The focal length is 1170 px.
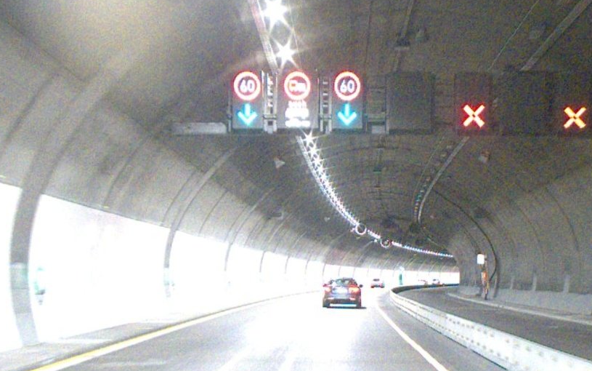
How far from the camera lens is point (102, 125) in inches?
1047

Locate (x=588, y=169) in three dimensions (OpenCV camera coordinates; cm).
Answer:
(1052, -54, 4182)

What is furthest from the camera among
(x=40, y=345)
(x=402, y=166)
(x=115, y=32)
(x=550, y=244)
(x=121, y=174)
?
(x=402, y=166)

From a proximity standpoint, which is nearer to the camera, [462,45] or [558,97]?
[558,97]

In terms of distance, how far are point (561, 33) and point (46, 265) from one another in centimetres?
1390

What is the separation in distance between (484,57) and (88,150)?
14.1 m

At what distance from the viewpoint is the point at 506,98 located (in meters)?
31.4

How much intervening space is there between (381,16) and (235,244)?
3582 centimetres

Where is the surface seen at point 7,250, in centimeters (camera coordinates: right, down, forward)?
(-562, 121, 2315)

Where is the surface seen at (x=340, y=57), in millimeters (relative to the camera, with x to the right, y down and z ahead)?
(1381, -3757, 36678)

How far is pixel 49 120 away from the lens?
22802 millimetres

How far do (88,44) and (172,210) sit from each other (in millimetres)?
20668

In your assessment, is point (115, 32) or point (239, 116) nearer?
point (115, 32)

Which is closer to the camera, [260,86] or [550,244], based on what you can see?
[260,86]

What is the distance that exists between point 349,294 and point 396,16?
2493 centimetres

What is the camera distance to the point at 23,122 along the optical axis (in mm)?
21476

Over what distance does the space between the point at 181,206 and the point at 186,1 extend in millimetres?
20244

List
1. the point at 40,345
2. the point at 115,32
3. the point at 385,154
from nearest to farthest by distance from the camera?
the point at 115,32
the point at 40,345
the point at 385,154

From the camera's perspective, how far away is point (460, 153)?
193 feet

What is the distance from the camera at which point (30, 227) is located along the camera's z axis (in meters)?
24.8

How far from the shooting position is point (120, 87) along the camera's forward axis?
83.8 feet

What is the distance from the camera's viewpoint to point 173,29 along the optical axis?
24.9 meters

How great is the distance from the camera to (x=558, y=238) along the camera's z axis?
179 ft
